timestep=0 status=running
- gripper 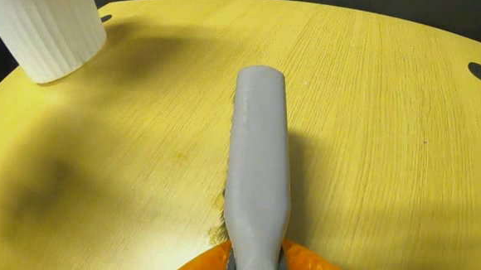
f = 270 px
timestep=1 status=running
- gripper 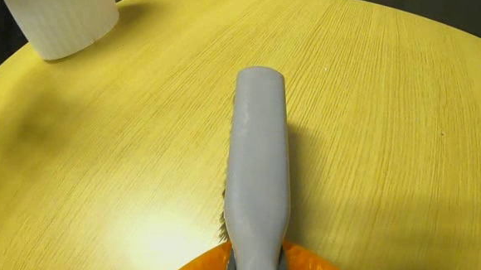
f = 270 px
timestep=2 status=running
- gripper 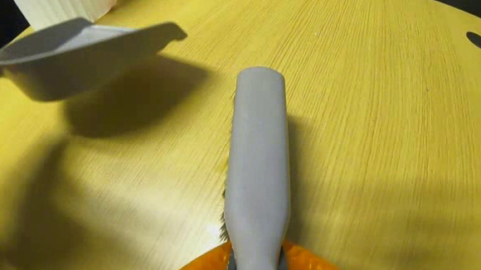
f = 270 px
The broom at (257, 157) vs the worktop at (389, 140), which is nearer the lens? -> the broom
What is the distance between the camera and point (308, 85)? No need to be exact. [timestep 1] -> 23 cm
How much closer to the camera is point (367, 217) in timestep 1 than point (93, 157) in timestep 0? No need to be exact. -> 6 cm
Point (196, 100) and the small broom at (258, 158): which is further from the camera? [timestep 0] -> point (196, 100)
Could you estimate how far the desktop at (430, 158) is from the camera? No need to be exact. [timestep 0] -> 18 cm
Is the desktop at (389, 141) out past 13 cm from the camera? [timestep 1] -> yes
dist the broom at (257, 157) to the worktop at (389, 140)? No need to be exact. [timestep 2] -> 15 cm
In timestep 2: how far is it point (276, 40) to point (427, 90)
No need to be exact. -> 19 cm
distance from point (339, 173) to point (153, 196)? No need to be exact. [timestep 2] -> 15 cm
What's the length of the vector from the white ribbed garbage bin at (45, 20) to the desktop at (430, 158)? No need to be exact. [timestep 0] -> 46 cm
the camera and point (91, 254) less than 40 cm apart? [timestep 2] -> yes
